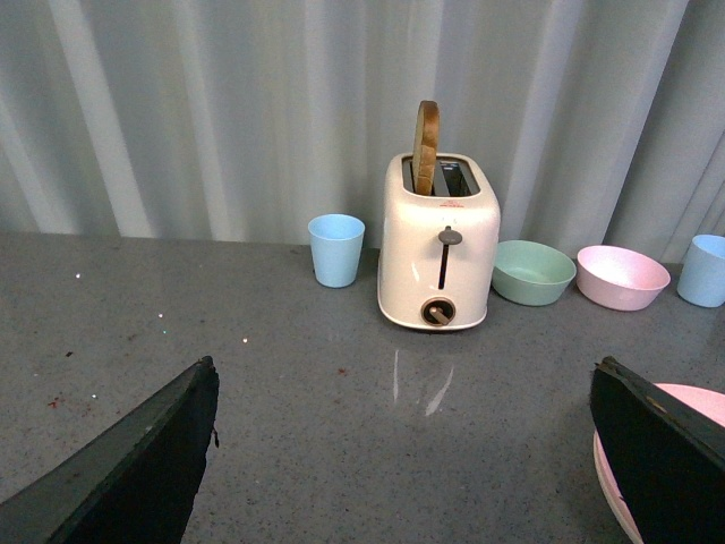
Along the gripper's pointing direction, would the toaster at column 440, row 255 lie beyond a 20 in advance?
No.
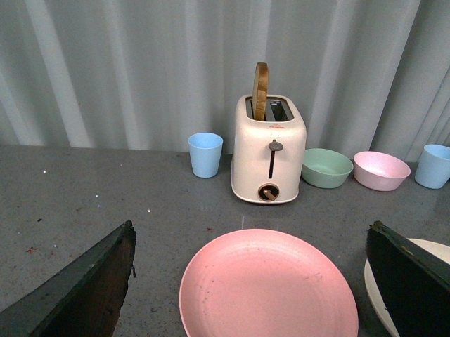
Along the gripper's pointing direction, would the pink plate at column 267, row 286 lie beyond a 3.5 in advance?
Yes.
